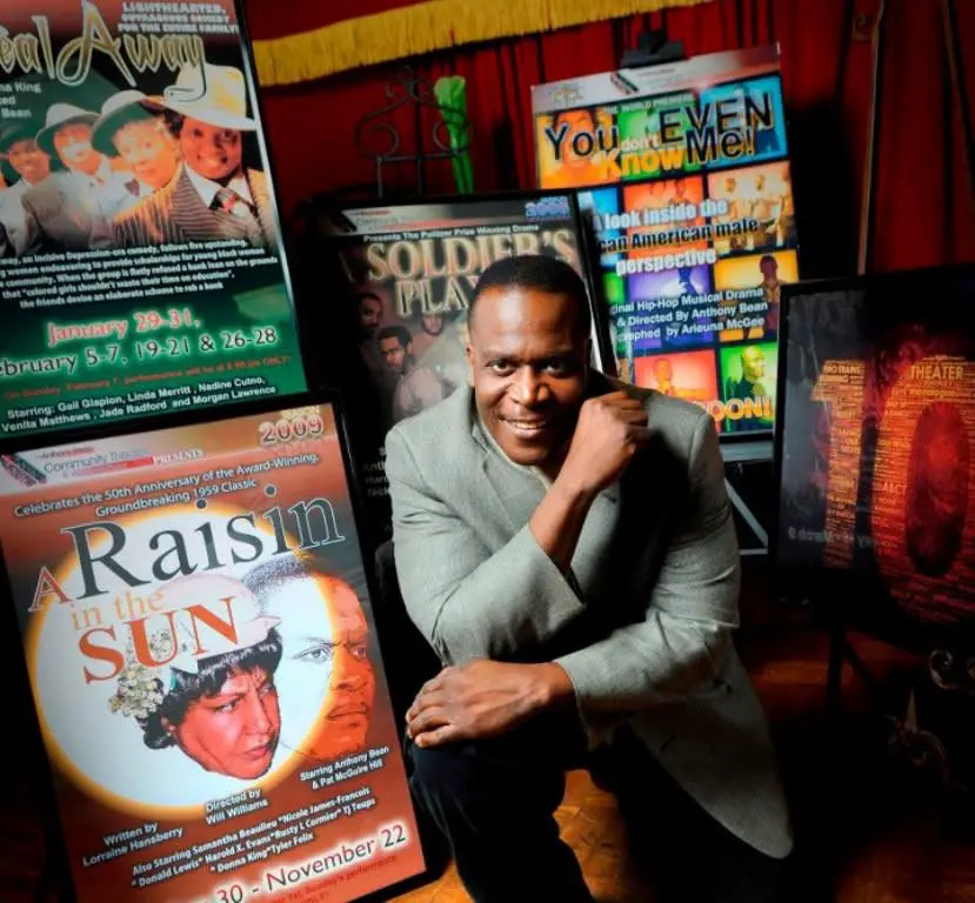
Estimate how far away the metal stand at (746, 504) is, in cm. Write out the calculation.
Opposite edges: (746, 439), (749, 556)
Physical size ≈ 33.9 cm
Apparent size = sqrt((749 - 746)^2 + (556 - 439)^2) = 117 px
Focal length ≈ 850 px
Depth = focal length * physical size / apparent size = 850 * 33.9 / 117 = 246.3 cm
